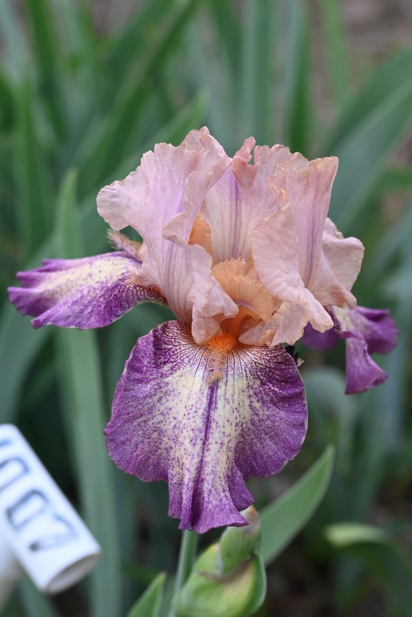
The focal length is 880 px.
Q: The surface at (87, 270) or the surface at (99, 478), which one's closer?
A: The surface at (87, 270) is the nearer one.
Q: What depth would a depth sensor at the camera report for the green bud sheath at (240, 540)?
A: The green bud sheath at (240, 540) sits about 30.8 cm away.
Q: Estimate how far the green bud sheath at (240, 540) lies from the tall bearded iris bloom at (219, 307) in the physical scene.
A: Roughly 8.6 cm.
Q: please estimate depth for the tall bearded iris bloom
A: Close to 28.4 cm.
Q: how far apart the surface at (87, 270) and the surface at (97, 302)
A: My estimate is 2.0 cm.
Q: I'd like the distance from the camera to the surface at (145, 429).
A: It's 27.5 cm away.
